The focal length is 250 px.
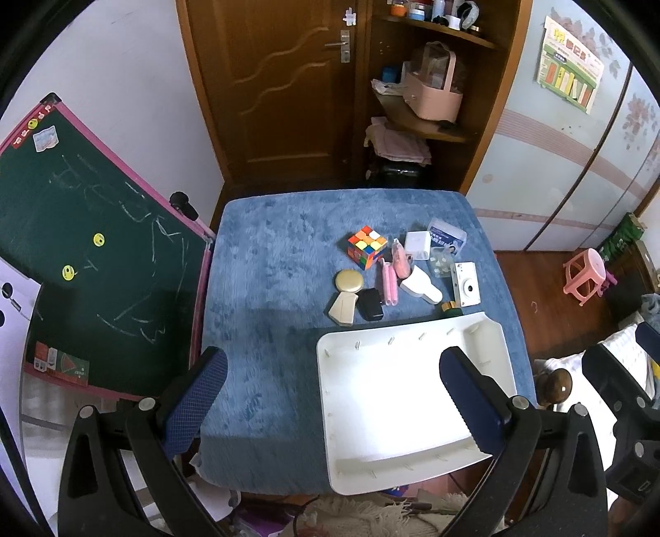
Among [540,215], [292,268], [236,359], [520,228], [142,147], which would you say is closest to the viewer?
[236,359]

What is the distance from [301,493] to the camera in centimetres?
29.6

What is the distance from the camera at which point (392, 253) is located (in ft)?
1.573

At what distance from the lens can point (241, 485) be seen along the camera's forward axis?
296 millimetres

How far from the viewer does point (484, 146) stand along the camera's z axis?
0.687 meters

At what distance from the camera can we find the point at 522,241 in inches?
48.48

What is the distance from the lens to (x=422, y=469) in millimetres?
284

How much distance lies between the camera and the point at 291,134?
4.171ft

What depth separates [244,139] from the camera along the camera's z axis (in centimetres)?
126.6

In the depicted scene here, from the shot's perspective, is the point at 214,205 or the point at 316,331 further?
the point at 214,205

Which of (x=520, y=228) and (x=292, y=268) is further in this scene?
(x=520, y=228)

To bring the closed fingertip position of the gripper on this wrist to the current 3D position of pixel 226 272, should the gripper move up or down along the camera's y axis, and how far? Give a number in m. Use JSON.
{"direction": "up", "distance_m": 0.044}

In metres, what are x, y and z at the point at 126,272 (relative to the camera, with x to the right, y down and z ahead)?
(-0.432, -0.009, 0.408)

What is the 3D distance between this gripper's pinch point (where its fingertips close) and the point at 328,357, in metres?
0.301

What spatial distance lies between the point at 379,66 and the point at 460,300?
116.8 centimetres

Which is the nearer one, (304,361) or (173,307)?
(304,361)

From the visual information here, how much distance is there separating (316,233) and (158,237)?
39.0cm

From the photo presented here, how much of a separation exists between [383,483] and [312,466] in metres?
0.120

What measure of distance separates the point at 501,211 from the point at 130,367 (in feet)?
4.901

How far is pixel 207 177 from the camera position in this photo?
1235mm

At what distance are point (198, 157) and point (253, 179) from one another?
47.4 centimetres

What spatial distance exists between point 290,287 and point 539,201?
1293mm

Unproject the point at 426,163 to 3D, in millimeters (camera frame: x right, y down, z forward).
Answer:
(448, -528, 1042)

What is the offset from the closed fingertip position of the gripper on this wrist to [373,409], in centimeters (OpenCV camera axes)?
(7.1, 18.2, 23.9)

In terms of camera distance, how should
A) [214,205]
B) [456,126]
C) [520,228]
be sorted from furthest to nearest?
[214,205], [520,228], [456,126]

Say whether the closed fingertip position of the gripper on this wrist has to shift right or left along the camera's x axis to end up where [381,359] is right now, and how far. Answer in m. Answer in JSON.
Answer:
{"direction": "right", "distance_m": 0.088}

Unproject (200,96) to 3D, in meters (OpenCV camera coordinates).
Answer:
(-0.684, -0.945, 0.952)
